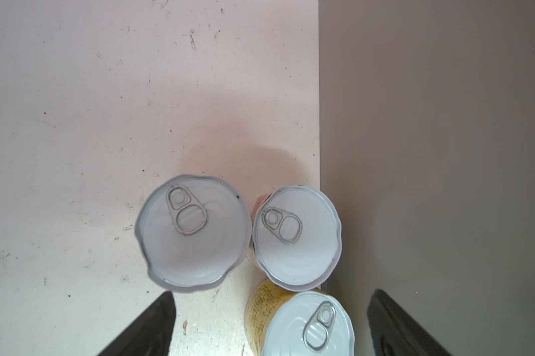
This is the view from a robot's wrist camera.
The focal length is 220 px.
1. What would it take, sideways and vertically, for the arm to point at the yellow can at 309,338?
Jog 1.1 in right and 3.3 in down.
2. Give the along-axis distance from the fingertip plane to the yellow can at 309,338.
1.4 in from the fingertips.
